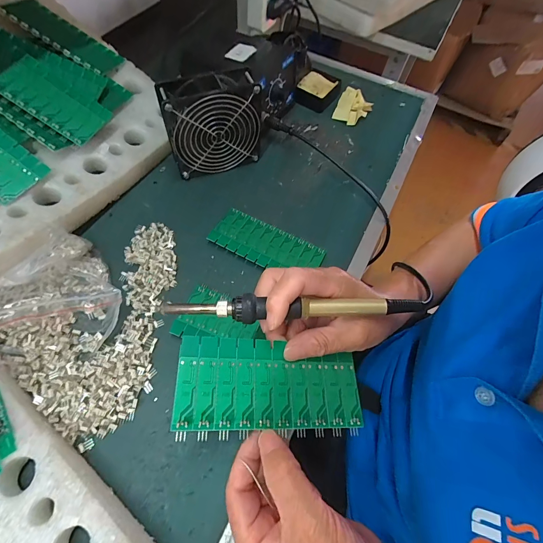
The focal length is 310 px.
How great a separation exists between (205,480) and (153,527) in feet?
0.167

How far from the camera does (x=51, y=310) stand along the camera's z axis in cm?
32.5

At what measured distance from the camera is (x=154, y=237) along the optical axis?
15.01 inches

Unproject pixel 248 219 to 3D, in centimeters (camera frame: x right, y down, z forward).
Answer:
(-3.0, -6.8, 40.2)

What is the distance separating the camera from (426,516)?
22.3 centimetres

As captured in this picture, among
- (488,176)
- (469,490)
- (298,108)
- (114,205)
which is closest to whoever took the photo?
(469,490)

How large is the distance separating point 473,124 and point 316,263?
6.028ft

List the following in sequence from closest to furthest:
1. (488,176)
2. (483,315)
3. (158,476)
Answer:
(483,315) < (158,476) < (488,176)

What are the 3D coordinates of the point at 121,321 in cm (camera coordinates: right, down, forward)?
(-16.3, 5.5, 33.4)

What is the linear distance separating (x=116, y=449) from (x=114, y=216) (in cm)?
26.8

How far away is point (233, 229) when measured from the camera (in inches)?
15.36

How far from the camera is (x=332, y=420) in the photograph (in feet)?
0.760

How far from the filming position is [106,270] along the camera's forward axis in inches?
14.06

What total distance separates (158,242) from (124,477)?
0.241m

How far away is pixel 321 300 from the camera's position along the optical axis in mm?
235

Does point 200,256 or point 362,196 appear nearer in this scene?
point 200,256

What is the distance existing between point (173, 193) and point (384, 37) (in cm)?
59.7

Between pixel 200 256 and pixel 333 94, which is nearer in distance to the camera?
pixel 200 256

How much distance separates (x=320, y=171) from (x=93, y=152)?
1.020 feet

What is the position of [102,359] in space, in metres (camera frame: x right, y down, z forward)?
(-0.171, 0.088, 0.311)

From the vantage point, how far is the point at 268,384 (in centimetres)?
23.2

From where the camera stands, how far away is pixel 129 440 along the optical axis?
0.287 metres

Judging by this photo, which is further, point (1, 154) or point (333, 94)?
point (333, 94)
